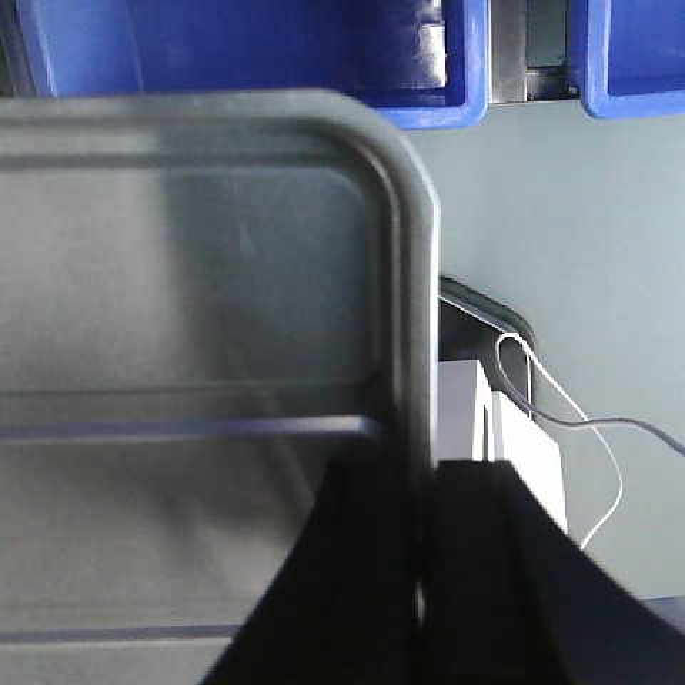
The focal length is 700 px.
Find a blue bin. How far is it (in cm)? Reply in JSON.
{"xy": [187, 49], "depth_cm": 70.3}
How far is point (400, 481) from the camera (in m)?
0.111
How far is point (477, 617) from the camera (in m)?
0.083
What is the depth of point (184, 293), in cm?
12.5
